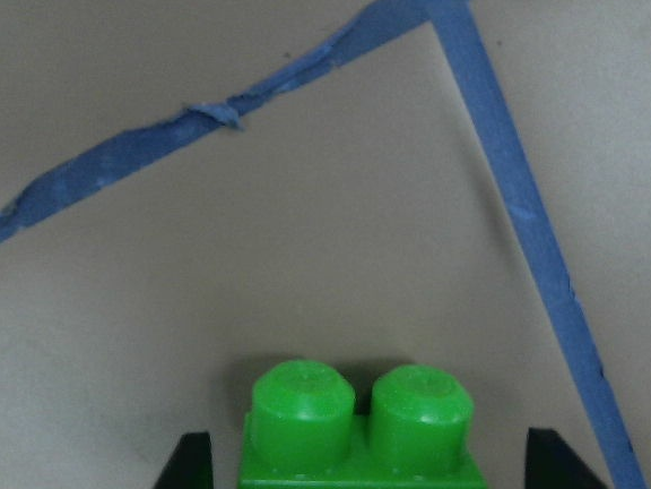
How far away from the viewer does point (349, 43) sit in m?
0.13

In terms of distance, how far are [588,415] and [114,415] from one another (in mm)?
144

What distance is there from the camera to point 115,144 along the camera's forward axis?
13.4 centimetres

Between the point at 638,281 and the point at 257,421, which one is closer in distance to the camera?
the point at 257,421

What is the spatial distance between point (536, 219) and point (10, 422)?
0.16 m

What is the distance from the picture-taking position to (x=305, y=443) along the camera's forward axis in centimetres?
12.7

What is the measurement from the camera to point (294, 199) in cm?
14.0

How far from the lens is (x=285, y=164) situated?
0.14 metres

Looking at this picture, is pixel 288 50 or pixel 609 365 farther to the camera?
pixel 609 365

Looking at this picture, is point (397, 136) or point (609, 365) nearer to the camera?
point (397, 136)

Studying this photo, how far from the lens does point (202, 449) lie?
5.39 inches

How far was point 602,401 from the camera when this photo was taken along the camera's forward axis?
162mm

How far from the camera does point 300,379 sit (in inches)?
5.33

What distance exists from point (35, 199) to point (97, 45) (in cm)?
4.2

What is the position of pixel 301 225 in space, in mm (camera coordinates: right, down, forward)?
(-7, -5, 142)

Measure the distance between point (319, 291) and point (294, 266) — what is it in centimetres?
1.0

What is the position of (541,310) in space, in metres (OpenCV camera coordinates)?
(0.063, 0.019, 0.153)

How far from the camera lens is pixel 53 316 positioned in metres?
0.14

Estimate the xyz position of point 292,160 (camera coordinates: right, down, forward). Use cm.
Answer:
(-0.9, -2.2, 13.8)

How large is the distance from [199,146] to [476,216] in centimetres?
7.6

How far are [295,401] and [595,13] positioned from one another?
12.3 cm
